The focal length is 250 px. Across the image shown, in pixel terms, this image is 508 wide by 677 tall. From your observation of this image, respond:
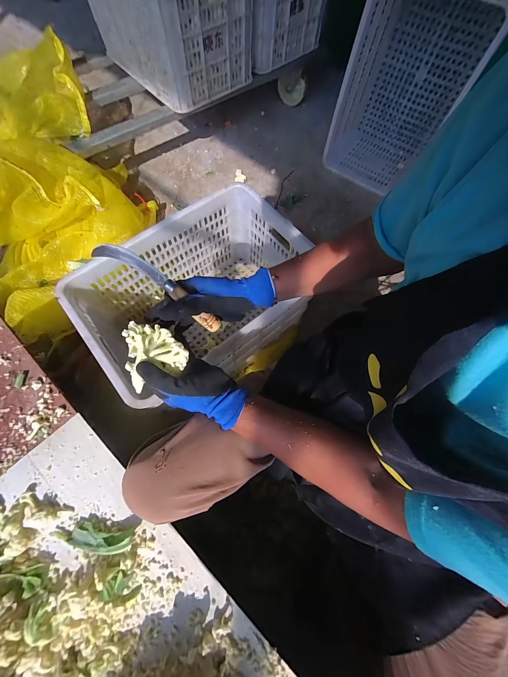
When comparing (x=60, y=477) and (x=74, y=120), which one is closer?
(x=60, y=477)

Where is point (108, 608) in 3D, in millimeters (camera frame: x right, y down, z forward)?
(-179, 332, 308)

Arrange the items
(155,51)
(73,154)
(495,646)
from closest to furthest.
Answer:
(495,646) < (155,51) < (73,154)

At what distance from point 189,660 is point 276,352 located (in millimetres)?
620

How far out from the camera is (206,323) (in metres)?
0.37

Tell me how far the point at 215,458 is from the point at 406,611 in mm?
278

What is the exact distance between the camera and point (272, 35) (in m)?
0.83

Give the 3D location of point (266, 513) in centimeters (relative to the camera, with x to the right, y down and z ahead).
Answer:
(3.2, 45.6, 65.6)

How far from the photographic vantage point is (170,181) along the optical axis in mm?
1074

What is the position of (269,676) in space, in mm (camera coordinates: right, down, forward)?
(18, 403, 300)

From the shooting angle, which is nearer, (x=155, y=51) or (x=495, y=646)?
(x=495, y=646)

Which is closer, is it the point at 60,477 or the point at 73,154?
the point at 60,477

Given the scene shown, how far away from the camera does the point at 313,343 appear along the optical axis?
404mm

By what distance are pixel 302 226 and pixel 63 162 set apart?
0.82 meters

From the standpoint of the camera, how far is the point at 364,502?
245 millimetres

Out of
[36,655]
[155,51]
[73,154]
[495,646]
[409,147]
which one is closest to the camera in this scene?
[495,646]

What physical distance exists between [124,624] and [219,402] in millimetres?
290

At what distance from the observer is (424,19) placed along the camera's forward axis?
78.7 cm

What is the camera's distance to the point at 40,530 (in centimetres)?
33.7

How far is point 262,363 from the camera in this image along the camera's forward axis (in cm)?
77.5

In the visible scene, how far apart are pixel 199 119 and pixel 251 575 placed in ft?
5.38

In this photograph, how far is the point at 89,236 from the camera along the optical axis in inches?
31.90

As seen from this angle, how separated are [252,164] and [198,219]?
60.9 cm
